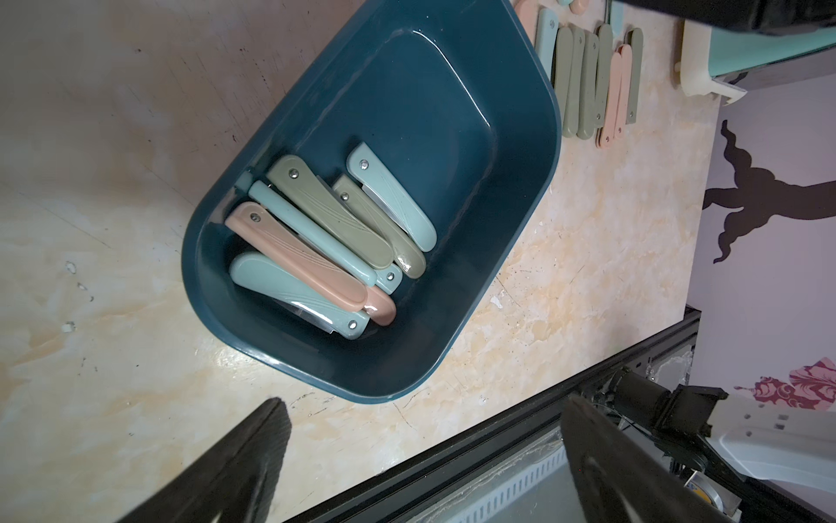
Q1. What's the left-right and up-down distance between where the gripper is pointing and the dark teal plastic storage box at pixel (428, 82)? (in centimetres) Use signs: + is right and up.
A1. [+0.6, +9.7]

Q2. How far does the dark teal plastic storage box lie from the point of view of this shot? (in centimetres)
A2. 22.9

